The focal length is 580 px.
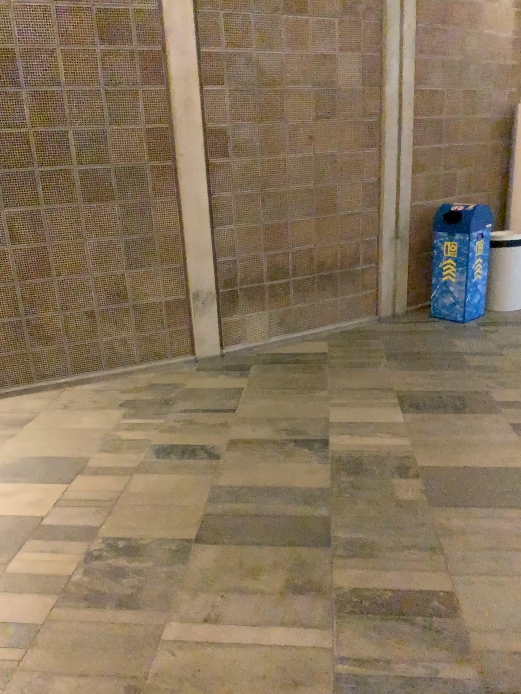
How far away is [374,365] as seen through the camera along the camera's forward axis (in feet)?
14.4

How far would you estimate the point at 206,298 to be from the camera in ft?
15.3

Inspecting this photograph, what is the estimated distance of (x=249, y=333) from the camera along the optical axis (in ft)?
16.2

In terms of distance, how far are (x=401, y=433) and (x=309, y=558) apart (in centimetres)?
122

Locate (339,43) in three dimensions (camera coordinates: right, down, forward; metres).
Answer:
(0.64, -2.39, 4.64)

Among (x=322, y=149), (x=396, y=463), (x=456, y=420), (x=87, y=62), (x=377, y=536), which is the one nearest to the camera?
(x=377, y=536)

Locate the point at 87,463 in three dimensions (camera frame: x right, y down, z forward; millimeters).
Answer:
(-967, 697, 3223)

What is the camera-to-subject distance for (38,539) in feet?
8.46

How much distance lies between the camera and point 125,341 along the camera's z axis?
450 centimetres

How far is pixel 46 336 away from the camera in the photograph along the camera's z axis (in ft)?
13.9

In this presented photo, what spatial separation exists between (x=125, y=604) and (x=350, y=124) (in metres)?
4.12

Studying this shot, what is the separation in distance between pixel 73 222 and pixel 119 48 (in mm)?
1217

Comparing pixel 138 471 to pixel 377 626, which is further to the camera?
pixel 138 471

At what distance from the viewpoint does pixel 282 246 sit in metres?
4.88

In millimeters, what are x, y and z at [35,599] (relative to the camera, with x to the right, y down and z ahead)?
(-867, 1006, 2225)

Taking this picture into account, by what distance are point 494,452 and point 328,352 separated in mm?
1832

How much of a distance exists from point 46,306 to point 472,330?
11.4 ft

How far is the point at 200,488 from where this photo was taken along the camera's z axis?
9.63ft

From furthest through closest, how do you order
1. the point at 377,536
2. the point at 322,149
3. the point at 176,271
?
the point at 322,149, the point at 176,271, the point at 377,536

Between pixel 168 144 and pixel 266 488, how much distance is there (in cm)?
261

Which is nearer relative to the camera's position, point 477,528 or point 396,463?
point 477,528

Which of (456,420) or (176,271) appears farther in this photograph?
(176,271)

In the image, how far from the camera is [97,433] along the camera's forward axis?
358cm
